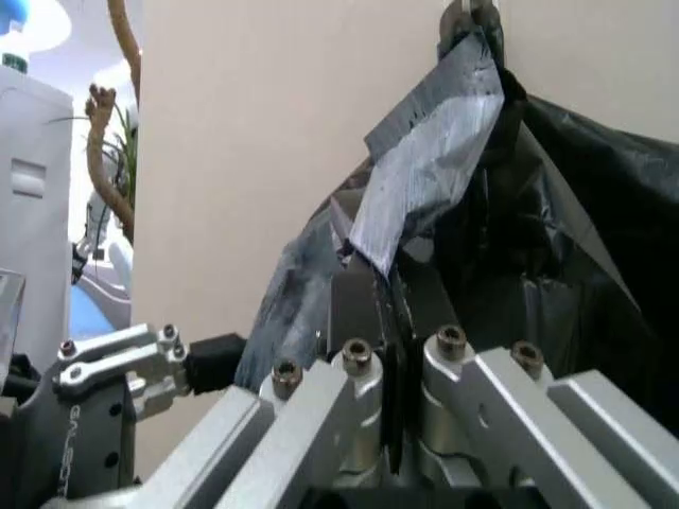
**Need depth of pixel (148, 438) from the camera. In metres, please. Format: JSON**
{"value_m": 0.55}

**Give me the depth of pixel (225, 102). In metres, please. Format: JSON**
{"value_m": 0.49}

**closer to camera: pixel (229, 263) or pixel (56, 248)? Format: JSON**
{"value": "pixel (229, 263)"}

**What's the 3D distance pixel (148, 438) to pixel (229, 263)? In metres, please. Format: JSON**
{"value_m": 0.27}

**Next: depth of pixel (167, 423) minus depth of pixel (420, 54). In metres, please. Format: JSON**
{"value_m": 0.18}

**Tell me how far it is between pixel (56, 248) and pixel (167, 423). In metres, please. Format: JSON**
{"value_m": 0.78}

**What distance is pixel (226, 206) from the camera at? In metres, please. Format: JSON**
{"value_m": 0.49}

